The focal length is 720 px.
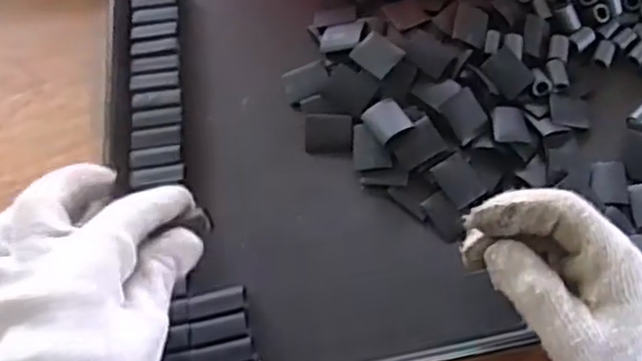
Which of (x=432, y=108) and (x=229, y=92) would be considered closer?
(x=432, y=108)

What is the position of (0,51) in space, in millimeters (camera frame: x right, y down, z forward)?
(-230, -96, 576)

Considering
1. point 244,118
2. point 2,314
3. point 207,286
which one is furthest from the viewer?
point 244,118

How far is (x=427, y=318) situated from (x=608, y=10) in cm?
26.6

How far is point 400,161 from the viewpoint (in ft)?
1.552

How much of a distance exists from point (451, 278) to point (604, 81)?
18.9 cm

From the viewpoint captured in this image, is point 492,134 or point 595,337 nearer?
point 595,337

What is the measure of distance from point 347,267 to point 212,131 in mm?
137

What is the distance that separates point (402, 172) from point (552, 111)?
113 mm

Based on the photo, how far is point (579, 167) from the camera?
461 millimetres

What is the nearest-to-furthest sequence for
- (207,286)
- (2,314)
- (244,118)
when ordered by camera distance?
(2,314)
(207,286)
(244,118)

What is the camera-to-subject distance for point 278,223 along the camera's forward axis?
481mm

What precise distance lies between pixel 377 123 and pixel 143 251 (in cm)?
16.6

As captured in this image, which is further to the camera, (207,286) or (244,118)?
(244,118)

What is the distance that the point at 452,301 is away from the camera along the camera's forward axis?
42.9 centimetres

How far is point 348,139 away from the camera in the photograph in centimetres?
49.1

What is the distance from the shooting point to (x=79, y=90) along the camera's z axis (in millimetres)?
557

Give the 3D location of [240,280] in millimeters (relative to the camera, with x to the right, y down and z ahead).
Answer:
(-47, 60, 460)

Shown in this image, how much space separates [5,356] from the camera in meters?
0.345

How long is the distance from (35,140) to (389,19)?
0.843ft

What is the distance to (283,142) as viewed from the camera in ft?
1.657

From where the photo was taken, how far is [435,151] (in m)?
0.466

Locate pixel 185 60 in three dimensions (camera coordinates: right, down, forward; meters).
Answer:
(-0.096, -0.088, 0.550)
